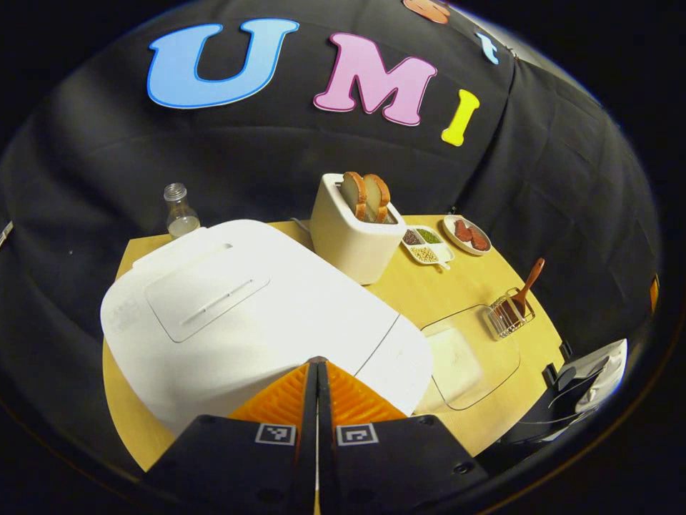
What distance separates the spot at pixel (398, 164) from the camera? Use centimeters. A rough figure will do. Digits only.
66
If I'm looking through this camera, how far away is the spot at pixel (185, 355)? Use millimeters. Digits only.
123
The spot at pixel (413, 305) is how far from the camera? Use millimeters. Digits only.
444
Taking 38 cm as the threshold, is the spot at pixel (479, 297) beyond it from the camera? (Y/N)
Y
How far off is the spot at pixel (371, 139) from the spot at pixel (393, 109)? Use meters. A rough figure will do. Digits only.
0.12
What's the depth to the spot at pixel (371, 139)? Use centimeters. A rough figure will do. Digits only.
54
